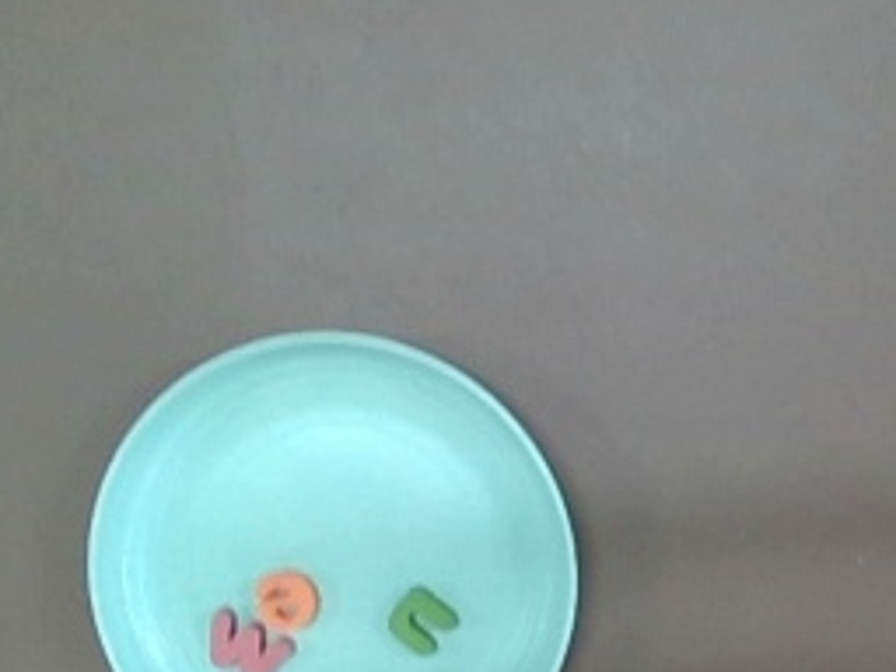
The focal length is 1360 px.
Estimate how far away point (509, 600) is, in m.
0.568
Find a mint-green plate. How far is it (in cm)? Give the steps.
Location: (348, 463)
Edges: (89, 572), (575, 572)
Size in the image = 575 - 89 = 486 px
Real size ~ 19.9 cm
Distance from the camera = focal length * real size / size in the image = 1360 * 19.9 / 486 = 55.7 cm
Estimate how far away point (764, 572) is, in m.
0.575
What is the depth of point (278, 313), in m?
0.558
